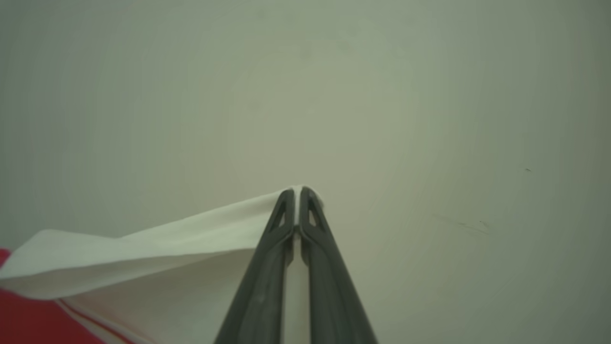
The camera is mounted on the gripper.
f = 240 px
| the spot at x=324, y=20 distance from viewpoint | 12.5 inches |
